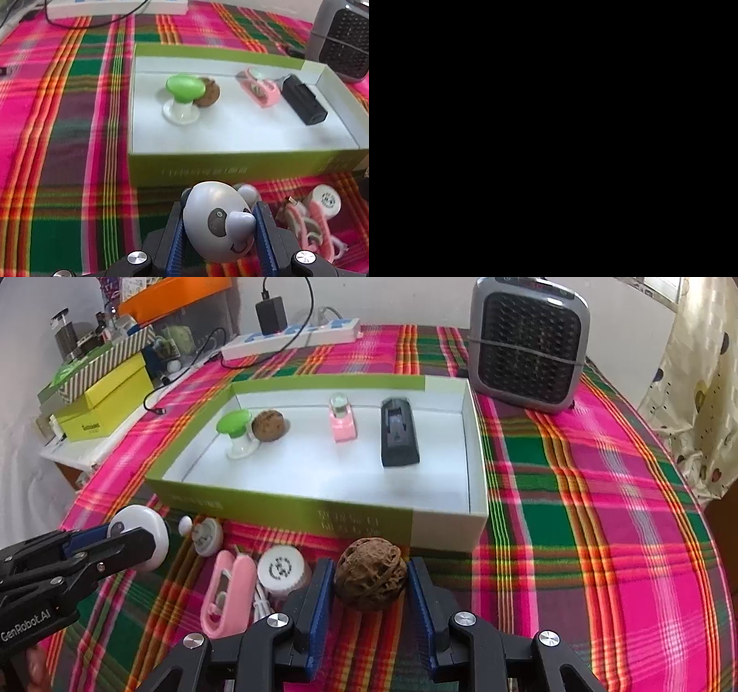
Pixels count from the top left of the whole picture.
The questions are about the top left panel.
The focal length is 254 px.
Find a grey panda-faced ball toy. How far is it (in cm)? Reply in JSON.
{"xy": [218, 223], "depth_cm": 10.3}
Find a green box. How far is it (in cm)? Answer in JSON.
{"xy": [241, 169], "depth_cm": 17.3}
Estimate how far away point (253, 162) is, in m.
0.171
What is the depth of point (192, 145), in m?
0.202
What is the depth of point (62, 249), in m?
0.123
